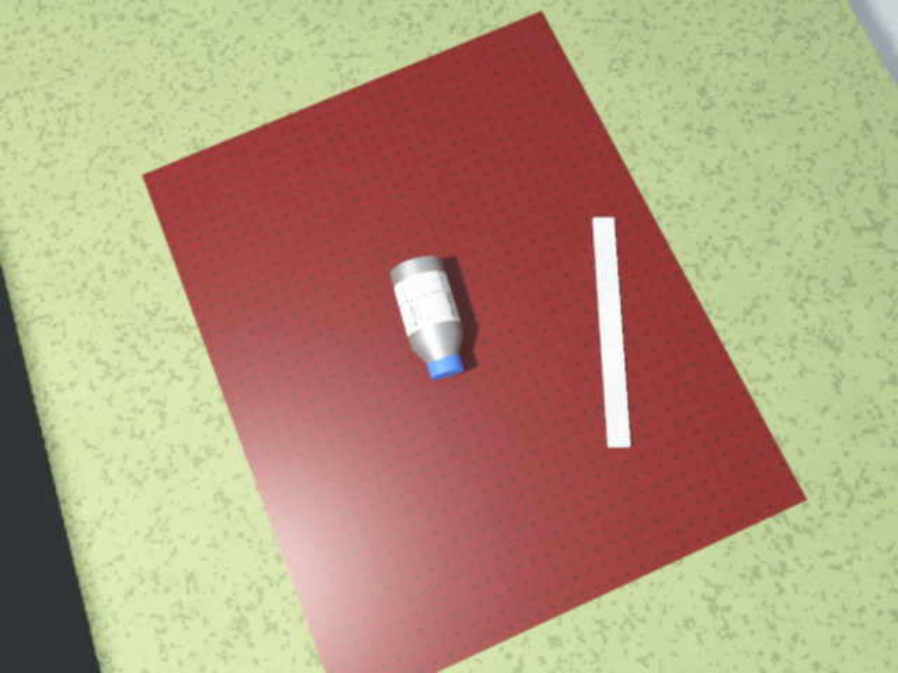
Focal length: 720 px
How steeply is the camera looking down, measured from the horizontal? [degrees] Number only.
77
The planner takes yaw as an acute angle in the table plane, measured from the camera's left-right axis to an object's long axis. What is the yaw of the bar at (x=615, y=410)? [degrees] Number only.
89
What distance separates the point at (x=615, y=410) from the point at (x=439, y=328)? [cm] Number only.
17.7
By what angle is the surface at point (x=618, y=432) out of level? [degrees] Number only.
0
